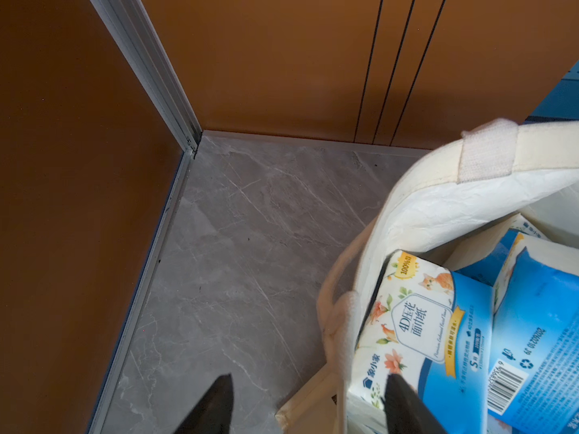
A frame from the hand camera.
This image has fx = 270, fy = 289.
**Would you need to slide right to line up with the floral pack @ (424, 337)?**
yes

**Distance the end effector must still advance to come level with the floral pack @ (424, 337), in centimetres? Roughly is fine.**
9 cm

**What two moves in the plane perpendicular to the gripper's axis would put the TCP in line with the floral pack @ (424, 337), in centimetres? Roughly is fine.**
right 9 cm / down 7 cm

